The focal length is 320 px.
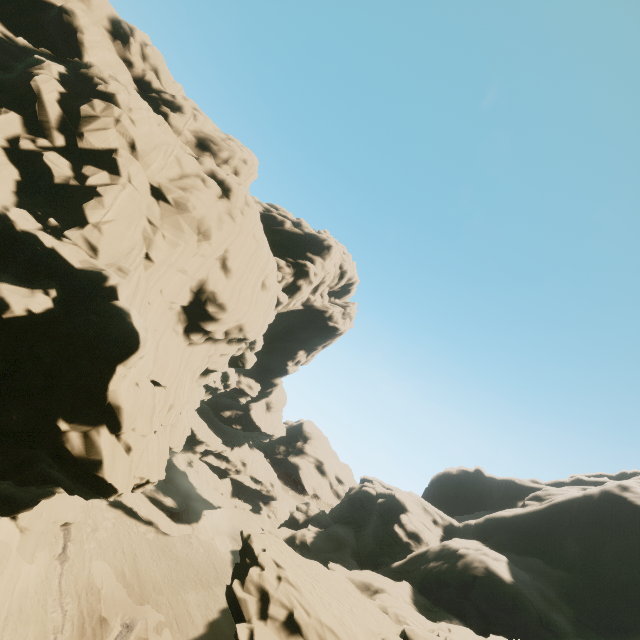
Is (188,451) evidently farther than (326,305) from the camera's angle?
No

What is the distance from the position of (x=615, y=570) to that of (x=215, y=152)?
59053mm

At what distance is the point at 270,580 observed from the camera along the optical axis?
50.5ft

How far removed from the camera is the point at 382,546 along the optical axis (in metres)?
42.5

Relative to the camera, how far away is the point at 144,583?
30625mm

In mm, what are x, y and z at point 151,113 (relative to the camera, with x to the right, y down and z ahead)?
(-13608, -16677, 25844)

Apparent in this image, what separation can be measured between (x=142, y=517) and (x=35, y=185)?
37049 millimetres

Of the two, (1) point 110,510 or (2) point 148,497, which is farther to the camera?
(2) point 148,497

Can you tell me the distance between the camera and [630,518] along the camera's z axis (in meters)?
35.7

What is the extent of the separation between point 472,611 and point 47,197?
146 feet

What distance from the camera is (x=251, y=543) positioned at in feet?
57.9

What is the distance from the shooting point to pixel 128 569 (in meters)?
30.9

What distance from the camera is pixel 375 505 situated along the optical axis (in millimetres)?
53000

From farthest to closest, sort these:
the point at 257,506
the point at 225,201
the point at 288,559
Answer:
the point at 257,506 > the point at 225,201 > the point at 288,559

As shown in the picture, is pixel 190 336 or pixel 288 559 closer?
pixel 288 559

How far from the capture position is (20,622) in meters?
22.6

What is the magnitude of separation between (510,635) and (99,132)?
161 ft

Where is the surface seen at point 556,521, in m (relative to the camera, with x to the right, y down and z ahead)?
(29.26, 24.93, 39.59)

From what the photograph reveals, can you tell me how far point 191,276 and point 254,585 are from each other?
17.4 m

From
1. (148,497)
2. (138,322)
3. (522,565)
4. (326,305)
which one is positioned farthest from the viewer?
(326,305)

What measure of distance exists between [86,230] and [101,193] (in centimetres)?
326

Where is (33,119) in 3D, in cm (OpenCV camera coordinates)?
(-1490, -1043, 1664)

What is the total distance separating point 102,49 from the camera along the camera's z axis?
88.0 feet
